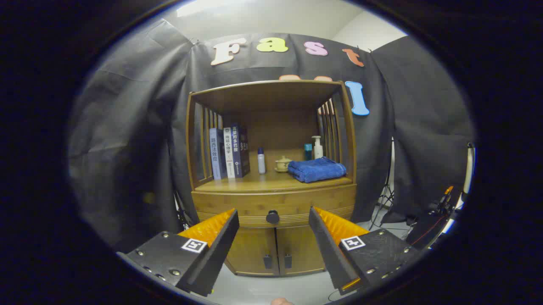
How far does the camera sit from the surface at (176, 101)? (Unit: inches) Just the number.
25.4
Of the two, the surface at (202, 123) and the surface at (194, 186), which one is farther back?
surface at (202, 123)
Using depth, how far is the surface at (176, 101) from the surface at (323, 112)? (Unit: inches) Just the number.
34.6
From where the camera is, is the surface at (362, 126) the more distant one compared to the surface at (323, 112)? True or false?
true
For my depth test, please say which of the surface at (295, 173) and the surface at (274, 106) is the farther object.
surface at (274, 106)
